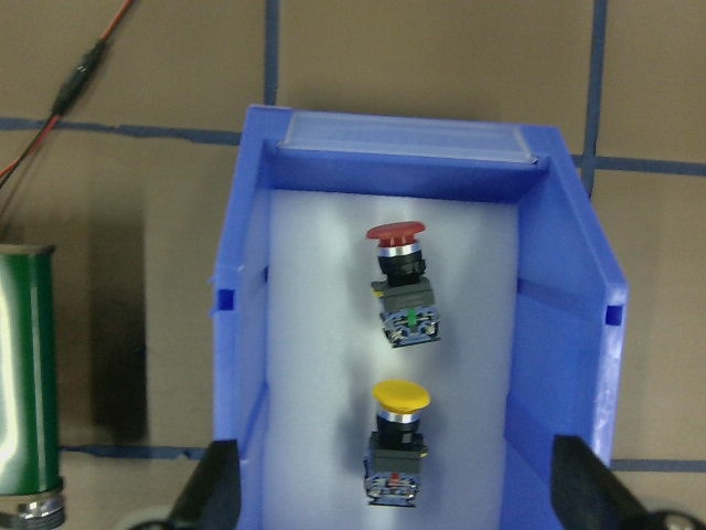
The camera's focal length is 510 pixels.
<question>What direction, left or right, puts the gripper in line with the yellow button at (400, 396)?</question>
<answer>From the hand's current position, the yellow button at (400, 396) is to the right.</answer>
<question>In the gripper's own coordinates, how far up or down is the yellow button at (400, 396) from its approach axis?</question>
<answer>The TCP, moving up or down in the tool frame to center on the yellow button at (400, 396), needs to go 0.050 metres down.</answer>
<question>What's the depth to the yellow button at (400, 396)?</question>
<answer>Judging by eye, the yellow button at (400, 396) is 0.341 metres from the camera.</answer>
